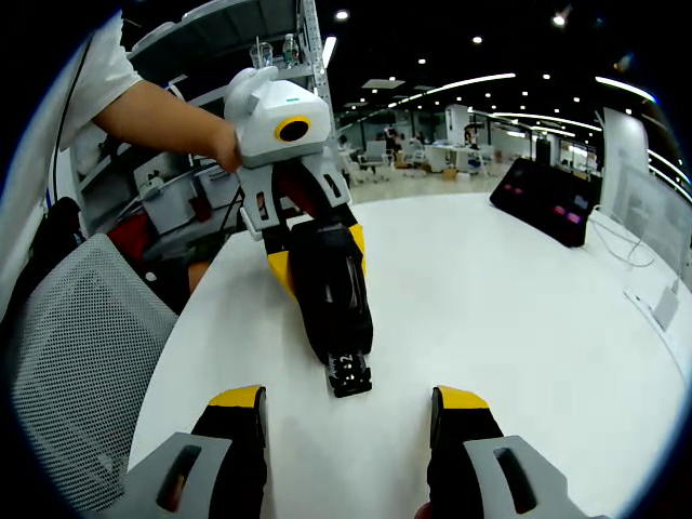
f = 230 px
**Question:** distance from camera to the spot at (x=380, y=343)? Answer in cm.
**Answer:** 16.5 centimetres.

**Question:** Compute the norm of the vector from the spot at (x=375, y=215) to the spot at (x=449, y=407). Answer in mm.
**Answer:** 361 millimetres.

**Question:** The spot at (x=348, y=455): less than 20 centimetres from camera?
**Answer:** Yes.

